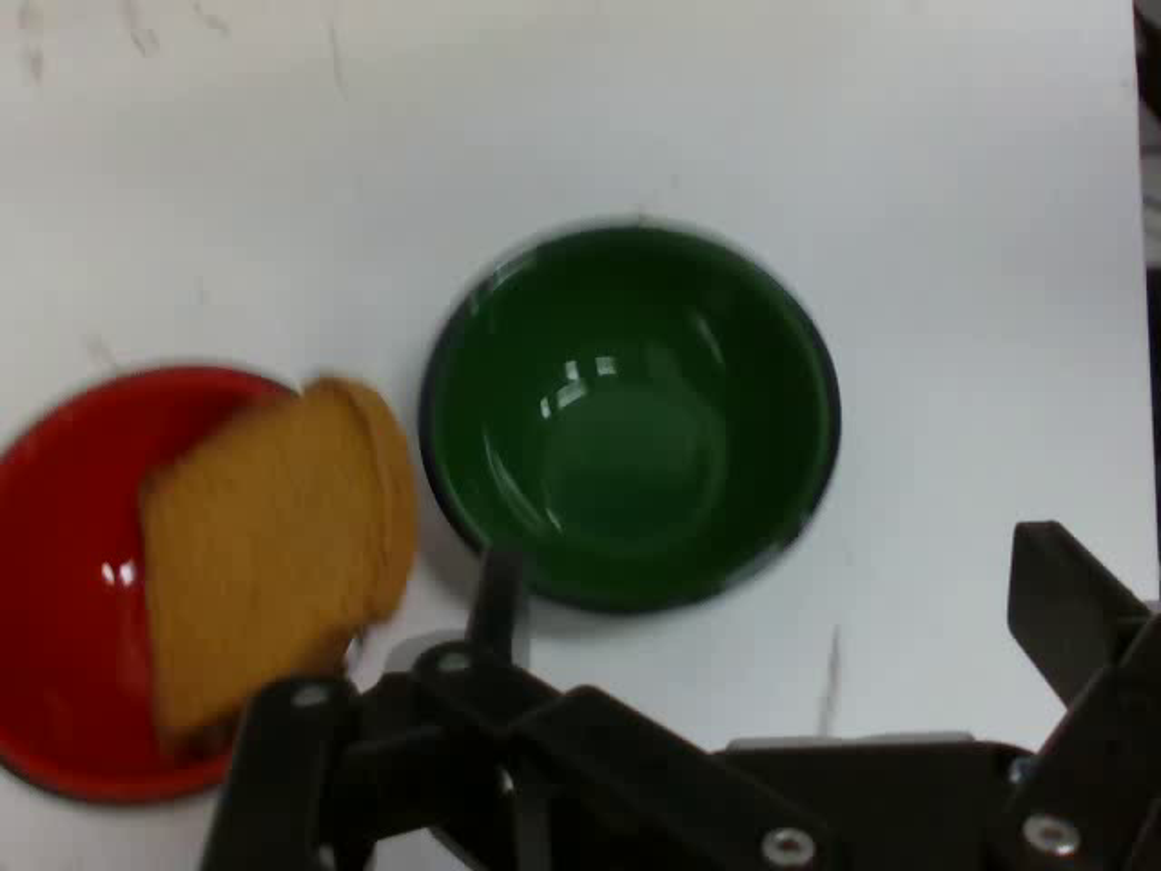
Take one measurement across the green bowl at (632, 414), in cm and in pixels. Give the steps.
Real span: about 15.4 cm
Edge pixels: (461, 302), (801, 535)
Span in the image = sqrt((801 - 461)^2 + (535 - 302)^2) = 412 px
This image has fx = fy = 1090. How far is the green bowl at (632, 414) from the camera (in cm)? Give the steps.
Distance from the camera = focal length * real span / span in the image = 1090 * 15.4 / 412 = 40.7 cm
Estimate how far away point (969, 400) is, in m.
0.46
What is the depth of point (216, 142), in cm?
52.0
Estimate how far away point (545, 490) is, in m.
0.43
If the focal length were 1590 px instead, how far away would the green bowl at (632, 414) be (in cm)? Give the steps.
Distance from the camera = focal length * real span / span in the image = 1590 * 15.4 / 412 = 59.4 cm
